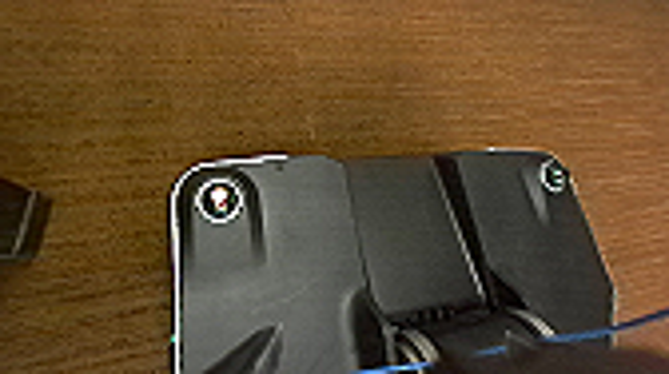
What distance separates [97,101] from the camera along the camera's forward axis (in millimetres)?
673

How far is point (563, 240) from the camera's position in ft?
1.924

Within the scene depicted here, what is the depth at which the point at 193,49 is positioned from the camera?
78.6 centimetres

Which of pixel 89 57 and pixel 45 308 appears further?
pixel 89 57

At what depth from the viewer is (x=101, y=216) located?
687mm

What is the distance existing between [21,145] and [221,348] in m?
0.587

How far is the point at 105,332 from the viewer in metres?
0.638

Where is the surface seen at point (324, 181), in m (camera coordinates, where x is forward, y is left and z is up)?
(0.503, 0.014, 0.009)

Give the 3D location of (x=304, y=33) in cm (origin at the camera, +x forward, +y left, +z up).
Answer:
(86.7, 7.1, 36.9)

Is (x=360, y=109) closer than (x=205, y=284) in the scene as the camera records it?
No

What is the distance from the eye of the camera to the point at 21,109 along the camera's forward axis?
2.300ft

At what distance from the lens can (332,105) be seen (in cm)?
75.6

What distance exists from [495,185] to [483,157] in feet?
0.167

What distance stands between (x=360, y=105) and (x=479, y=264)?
0.394 m

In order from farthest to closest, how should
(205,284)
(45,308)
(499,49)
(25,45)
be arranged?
(499,49)
(25,45)
(45,308)
(205,284)

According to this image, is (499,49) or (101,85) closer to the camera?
(101,85)

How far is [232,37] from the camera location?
2.700ft

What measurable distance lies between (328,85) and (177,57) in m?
0.326

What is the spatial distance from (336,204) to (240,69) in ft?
1.506

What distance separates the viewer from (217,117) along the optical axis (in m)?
0.673

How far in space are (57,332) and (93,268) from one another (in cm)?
11.3

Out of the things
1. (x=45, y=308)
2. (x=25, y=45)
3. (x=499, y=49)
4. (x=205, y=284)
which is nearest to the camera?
(x=205, y=284)

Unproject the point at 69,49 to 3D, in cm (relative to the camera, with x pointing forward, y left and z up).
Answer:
(72.5, 53.2, 27.7)
